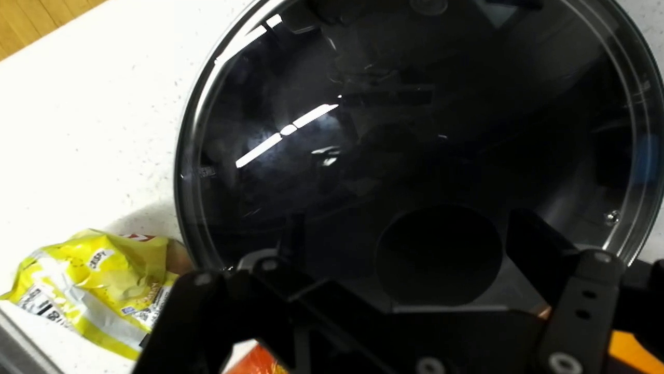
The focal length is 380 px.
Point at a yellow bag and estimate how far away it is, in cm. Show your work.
Location: (93, 283)
Edges: (69, 328), (112, 235)
Size in pixels = sqrt((112 - 69)^2 + (328 - 235)^2) = 102 px
Real size: about 6.4 cm
Depth = focal length * real size / size in pixels = 380 * 6.4 / 102 = 23.8 cm
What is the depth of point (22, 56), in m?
0.253
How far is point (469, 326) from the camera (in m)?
0.092
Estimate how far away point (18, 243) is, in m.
0.305
